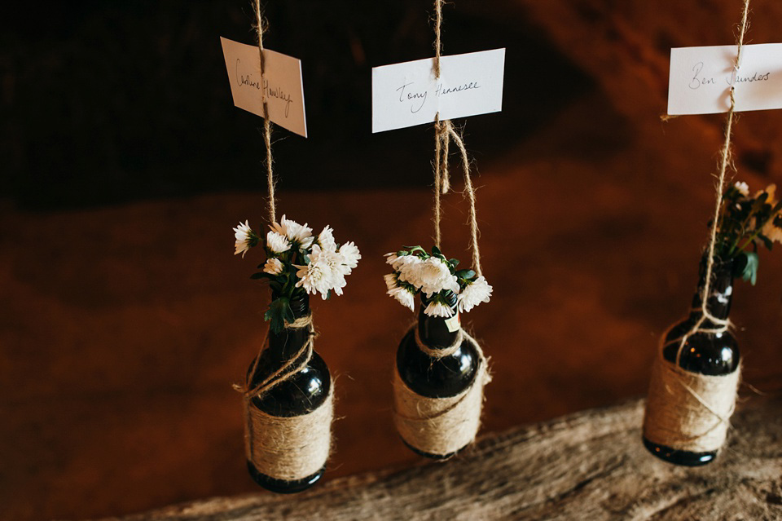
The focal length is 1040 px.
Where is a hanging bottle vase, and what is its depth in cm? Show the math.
Pixel: (694, 378)
Edge pixels: (676, 463), (720, 259)
Size in pixels = √((720 − 676)² + (463 − 259)²) = 209 px
Real size ≈ 14.8 cm
Distance = focal length × real size / size in pixels = 1040 × 14.8 / 209 = 73.6 cm
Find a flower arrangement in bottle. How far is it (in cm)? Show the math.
Pixel: (292, 355)
Edge pixels: (283, 492), (297, 222)
Size in pixels = √((297 − 283)² + (492 − 222)²) = 270 px
Real size ≈ 17.3 cm
Distance = focal length × real size / size in pixels = 1040 × 17.3 / 270 = 66.6 cm
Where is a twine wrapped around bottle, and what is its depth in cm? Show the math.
Pixel: (441, 412)
Edge pixels: (413, 447), (481, 351)
Size in pixels = √((481 − 413)² + (447 − 351)²) = 118 px
Real size ≈ 8.0 cm
Distance = focal length × real size / size in pixels = 1040 × 8.0 / 118 = 70.5 cm
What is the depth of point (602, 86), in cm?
89.3
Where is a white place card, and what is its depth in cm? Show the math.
Pixel: (437, 94)
Edge pixels: (372, 103), (504, 73)
Size in pixels = √((504 − 372)² + (103 − 73)²) = 135 px
Real size ≈ 8.4 cm
Distance = focal length × real size / size in pixels = 1040 × 8.4 / 135 = 64.7 cm
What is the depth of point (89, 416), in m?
0.872
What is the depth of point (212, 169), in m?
0.814
